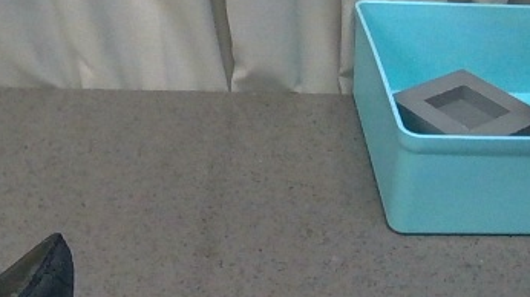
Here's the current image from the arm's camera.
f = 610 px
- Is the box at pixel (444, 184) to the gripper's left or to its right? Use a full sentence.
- Compared with the jaws, the box at pixel (444, 184) is off to the right.
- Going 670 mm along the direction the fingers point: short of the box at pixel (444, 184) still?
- nope
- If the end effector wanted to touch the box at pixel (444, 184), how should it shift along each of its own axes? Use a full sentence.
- It's 123 mm to the right, 186 mm down and 289 mm forward in the gripper's frame.
